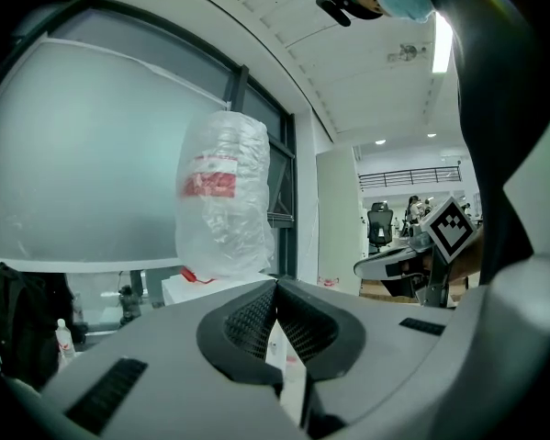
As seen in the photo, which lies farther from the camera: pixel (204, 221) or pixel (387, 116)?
pixel (387, 116)
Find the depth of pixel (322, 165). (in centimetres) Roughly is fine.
157 cm
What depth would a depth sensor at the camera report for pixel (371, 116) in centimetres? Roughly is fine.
205 cm
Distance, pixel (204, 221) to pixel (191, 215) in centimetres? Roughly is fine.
4 cm
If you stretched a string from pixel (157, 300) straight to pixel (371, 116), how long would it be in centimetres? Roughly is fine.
399 cm
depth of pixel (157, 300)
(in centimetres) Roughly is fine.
61 cm
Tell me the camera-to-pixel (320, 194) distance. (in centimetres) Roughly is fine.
157 cm
